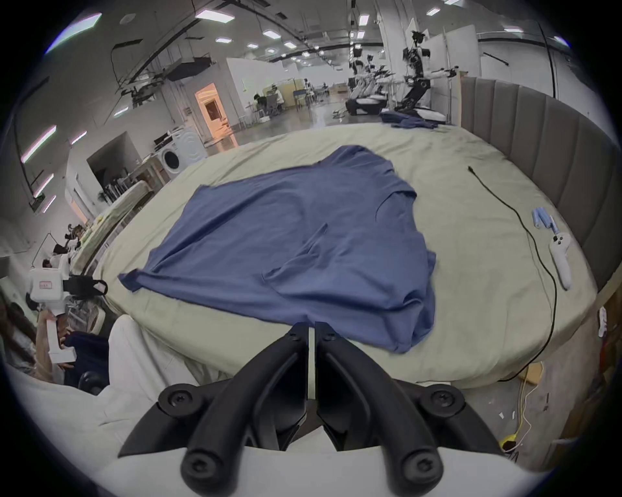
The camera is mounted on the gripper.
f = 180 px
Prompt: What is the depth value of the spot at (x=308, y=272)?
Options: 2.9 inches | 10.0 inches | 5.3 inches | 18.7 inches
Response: 10.0 inches

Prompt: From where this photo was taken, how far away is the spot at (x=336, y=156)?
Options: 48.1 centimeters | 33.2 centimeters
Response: 48.1 centimeters

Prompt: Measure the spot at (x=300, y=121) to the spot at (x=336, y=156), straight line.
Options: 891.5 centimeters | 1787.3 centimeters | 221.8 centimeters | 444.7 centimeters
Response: 444.7 centimeters

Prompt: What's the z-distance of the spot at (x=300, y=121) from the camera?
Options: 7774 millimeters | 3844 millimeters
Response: 3844 millimeters

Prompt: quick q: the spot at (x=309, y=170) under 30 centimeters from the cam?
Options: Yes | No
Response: No

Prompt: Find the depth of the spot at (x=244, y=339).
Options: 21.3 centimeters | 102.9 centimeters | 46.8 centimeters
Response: 21.3 centimeters

